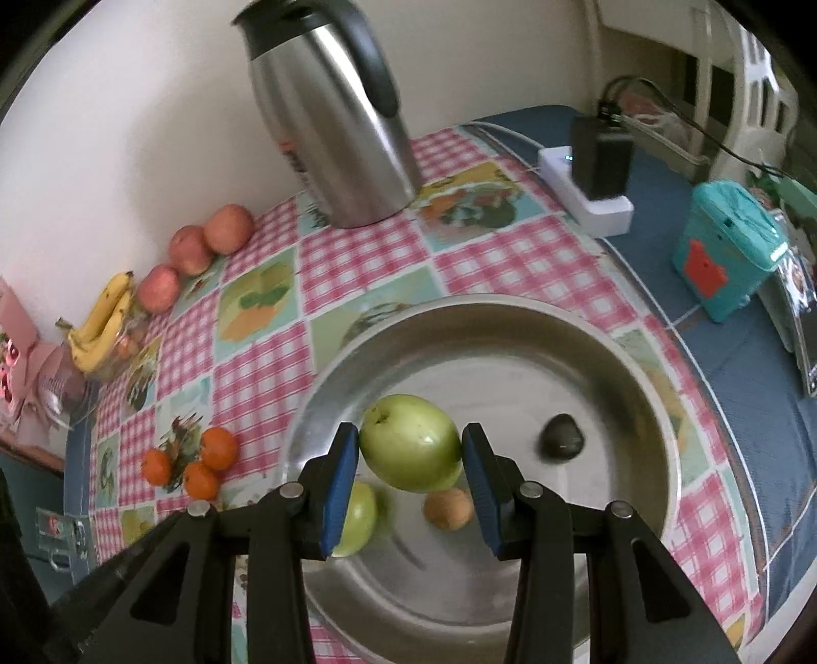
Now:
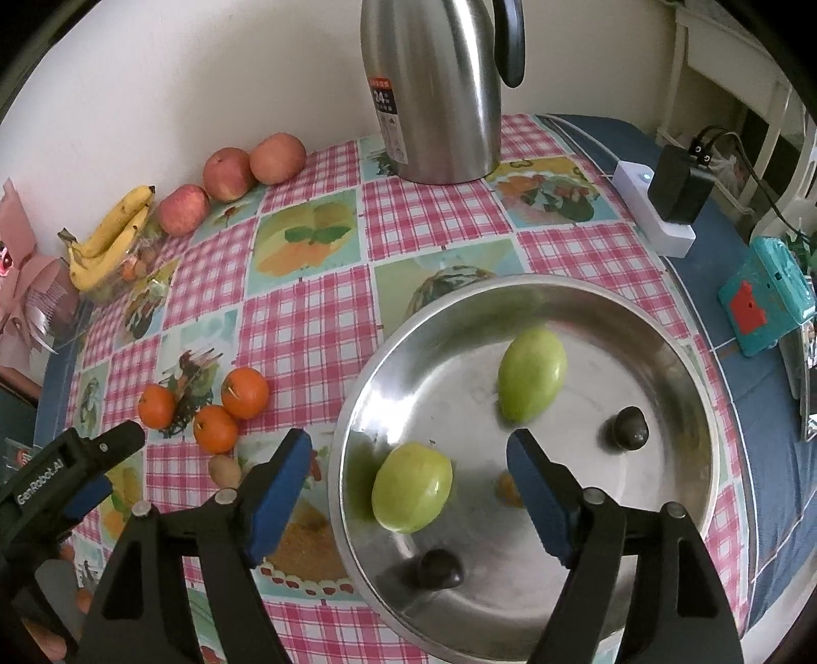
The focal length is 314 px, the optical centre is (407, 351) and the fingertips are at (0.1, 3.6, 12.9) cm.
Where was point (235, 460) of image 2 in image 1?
[219, 505]
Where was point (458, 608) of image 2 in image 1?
[412, 627]
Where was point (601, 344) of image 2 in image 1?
[523, 351]
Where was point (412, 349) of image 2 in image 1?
[333, 393]
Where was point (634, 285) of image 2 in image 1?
[564, 279]
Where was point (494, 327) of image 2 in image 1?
[411, 357]
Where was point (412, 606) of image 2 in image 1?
[362, 624]
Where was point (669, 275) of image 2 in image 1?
[607, 257]
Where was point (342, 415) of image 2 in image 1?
[280, 459]
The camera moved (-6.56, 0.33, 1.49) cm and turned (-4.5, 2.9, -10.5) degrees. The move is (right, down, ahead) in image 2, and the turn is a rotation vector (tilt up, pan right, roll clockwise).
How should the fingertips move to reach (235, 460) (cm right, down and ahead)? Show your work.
Same point in image 1: (219, 505)
Lens distortion: too large to triangulate
Estimated depth: about 18.7 cm
Right of the camera: about -12.1 cm
Down from the camera: about 7.7 cm
Offset = (right, down, depth) - fingertips = (-12.1, 7.7, 18.7) - (0.1, 3.6, 12.9) = (-12.2, 4.1, 5.8) cm
Between the fingers? no
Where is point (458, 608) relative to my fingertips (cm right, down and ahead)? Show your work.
Same point in image 1: (412, 627)
Lens distortion: too large to triangulate
Estimated depth: about 13.1 cm
Right of the camera: about 2.9 cm
Down from the camera: about 14.4 cm
Offset = (right, down, depth) - fingertips = (2.9, 14.4, 13.1) - (0.1, 3.6, 12.9) = (2.8, 10.8, 0.2) cm
Between the fingers? no
